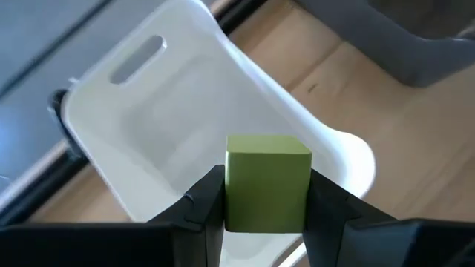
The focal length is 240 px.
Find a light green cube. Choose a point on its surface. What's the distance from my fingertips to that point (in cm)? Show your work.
Where the fingertips would meet: pixel (261, 177), depth ~ 11.0 cm
Light green cube: pixel (268, 159), depth ~ 8.2 cm
Forward = object depth - fingertip depth = 8.2 - 11.0 = -2.8 cm
Right of the fingertips ~ 0.0 cm
Down from the fingertips ~ -1.1 cm
Total distance = sqrt(forward**2 + right**2 + down**2) = sqrt((-2.8)**2 + 0.0**2 + (-1.1)**2) = 3.0 cm
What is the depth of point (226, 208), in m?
0.085
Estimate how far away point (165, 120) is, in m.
0.247
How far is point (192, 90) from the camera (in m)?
0.249
